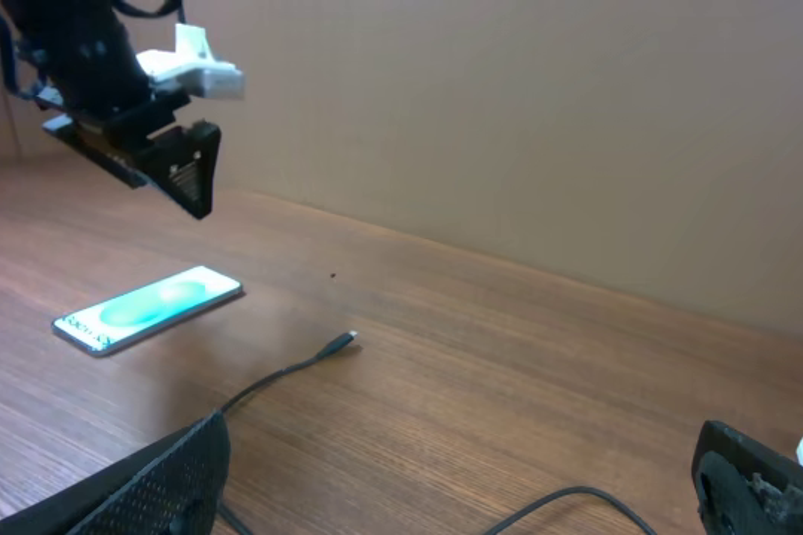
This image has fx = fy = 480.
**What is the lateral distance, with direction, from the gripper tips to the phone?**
Left: 0.300 meters

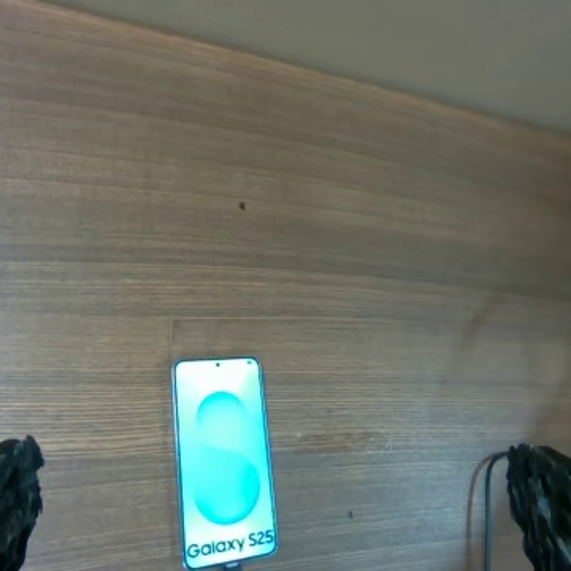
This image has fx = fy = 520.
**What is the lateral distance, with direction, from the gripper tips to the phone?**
Left: 0.043 meters

